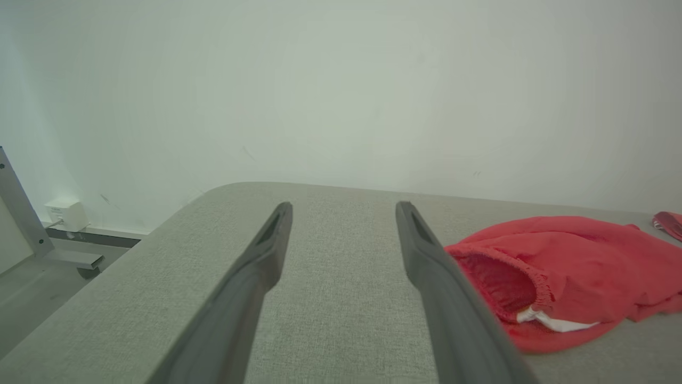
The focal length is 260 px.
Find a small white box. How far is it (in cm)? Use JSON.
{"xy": [65, 209], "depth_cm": 76.2}
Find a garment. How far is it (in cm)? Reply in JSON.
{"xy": [569, 273], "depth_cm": 25.3}
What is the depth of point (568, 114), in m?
0.56
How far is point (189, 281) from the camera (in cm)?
27.6
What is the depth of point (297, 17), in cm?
53.0
